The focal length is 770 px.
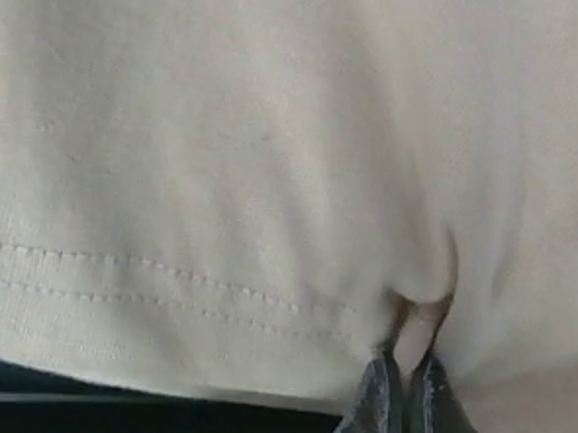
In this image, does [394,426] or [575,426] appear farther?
[575,426]

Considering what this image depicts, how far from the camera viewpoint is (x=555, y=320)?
12.5 cm

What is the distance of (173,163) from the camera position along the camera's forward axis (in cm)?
12.7

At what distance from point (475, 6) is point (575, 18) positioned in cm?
1.6

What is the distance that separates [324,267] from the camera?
0.418 ft

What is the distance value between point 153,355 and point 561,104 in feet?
0.259

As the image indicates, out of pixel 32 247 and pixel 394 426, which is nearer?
pixel 394 426

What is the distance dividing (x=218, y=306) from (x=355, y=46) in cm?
4.8

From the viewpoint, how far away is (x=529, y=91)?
0.390 feet

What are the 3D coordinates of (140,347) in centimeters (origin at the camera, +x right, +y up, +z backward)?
(-2.4, -2.2, -13.3)

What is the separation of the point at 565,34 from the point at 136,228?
0.075m

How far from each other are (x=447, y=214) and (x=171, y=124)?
0.151 feet

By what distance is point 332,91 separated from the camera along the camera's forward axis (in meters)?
0.121

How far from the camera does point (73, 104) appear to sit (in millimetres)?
126

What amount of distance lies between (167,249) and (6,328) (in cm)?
2.9

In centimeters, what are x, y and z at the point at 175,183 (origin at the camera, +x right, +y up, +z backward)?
(-1.8, 0.5, -12.7)

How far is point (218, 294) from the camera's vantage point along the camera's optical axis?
0.130m

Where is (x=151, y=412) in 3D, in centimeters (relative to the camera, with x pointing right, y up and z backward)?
(-2.5, -3.7, -14.6)

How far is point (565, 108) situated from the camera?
11.9 centimetres

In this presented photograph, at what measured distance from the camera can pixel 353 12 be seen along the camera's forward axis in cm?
11.9
